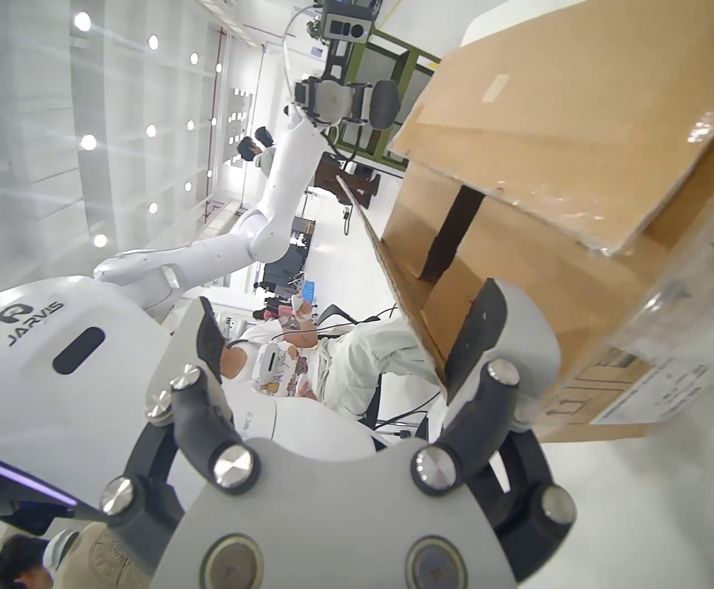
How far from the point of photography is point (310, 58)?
5.483 metres

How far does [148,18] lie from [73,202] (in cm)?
310.6

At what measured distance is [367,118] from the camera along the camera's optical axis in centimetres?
36.5

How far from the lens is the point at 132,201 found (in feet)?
15.153

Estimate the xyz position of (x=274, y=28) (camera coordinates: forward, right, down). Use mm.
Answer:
(5357, -1465, -5594)

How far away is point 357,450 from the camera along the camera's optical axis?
43.2cm

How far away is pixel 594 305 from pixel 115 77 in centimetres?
583.9

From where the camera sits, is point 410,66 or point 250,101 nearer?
point 410,66

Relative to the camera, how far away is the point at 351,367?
92.0cm

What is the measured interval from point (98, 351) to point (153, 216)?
20.190 feet

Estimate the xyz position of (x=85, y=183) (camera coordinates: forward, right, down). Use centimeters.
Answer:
(377.4, -383.3, -158.6)

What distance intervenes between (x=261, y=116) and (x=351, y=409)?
6894mm

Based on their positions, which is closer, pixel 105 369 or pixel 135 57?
pixel 105 369

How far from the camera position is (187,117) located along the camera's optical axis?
17.061ft

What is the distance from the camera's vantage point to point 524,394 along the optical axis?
7.4cm

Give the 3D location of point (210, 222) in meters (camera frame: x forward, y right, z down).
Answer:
(6.129, -3.085, -1.536)

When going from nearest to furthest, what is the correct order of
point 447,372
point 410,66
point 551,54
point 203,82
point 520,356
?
point 520,356
point 447,372
point 551,54
point 410,66
point 203,82

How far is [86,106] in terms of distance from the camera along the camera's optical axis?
3378mm

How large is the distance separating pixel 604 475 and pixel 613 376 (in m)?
0.168

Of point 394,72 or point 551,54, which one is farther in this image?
point 394,72

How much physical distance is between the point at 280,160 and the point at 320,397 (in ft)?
2.853

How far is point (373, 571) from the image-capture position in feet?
0.144

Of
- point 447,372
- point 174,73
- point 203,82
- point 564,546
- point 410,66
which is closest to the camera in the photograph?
point 447,372
